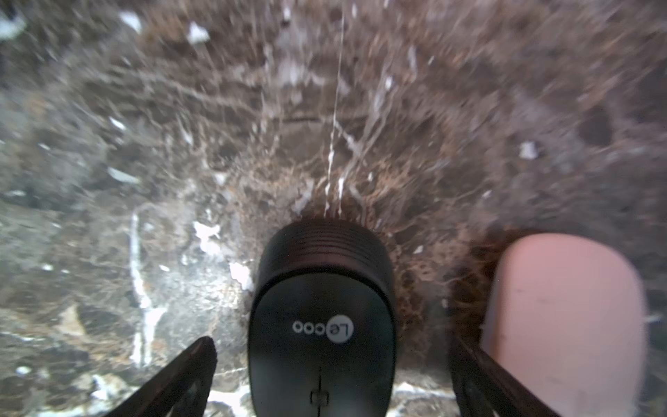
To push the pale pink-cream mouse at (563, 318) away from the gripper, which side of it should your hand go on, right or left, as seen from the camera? left
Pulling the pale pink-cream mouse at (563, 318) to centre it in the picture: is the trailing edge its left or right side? right
